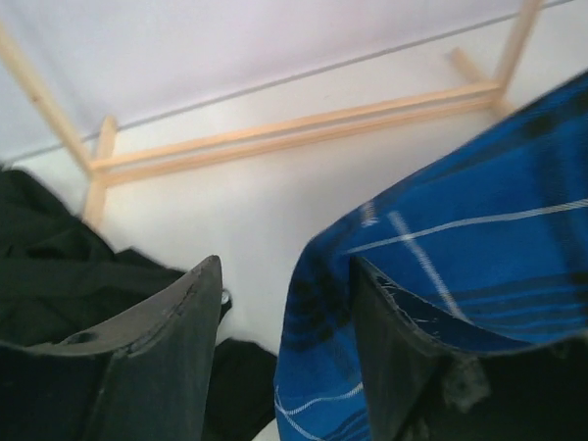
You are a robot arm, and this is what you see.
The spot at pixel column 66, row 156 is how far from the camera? It's about 23.7 in away.
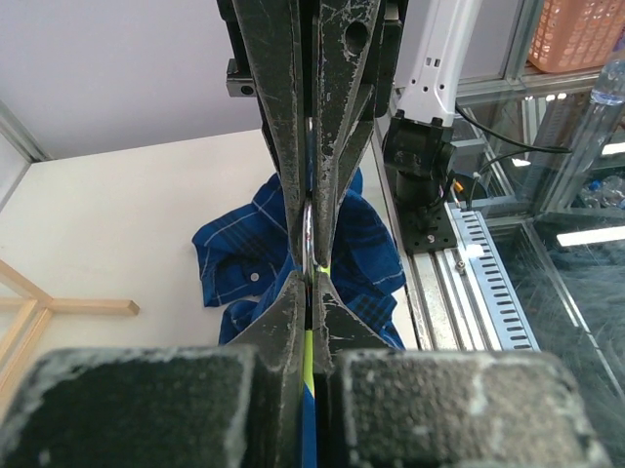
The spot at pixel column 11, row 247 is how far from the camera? It's about 25.4 in away.
